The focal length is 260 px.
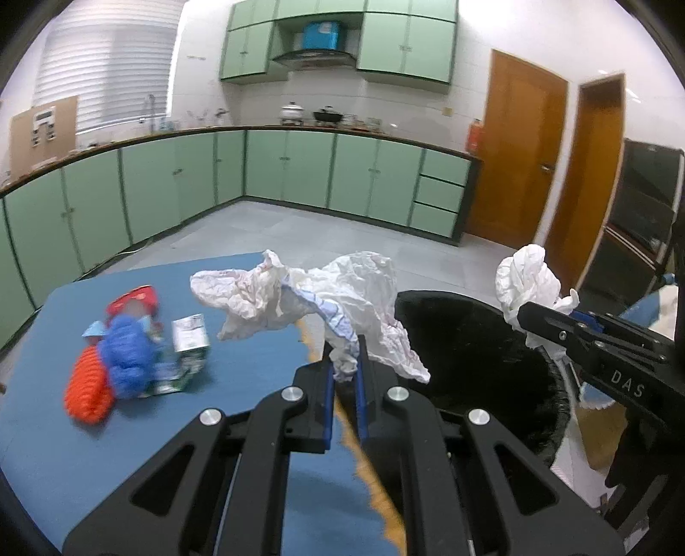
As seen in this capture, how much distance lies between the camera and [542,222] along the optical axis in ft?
7.090

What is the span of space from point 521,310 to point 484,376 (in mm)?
357

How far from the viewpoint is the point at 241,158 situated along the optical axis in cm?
223.8

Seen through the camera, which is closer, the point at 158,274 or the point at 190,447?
the point at 190,447

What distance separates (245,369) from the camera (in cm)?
27.7

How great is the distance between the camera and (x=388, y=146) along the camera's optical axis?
1867mm

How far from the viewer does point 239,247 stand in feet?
5.294

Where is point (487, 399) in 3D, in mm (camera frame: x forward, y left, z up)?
(410, -268, -225)

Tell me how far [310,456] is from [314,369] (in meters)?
0.169

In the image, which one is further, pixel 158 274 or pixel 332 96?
pixel 332 96

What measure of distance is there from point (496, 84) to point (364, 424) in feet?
9.582

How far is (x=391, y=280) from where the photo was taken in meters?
0.134

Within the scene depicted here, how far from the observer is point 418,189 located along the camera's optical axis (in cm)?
196.7

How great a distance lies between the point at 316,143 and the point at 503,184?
72.85 inches

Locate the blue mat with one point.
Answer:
(64, 449)

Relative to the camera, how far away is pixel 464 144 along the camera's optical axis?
2099 millimetres

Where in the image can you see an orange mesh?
(88,391)

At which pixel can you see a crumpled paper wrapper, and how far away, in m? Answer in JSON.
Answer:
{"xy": [308, 295], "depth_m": 0.109}

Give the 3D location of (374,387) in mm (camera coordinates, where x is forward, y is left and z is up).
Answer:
(84, -10, -36)

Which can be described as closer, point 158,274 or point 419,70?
point 158,274
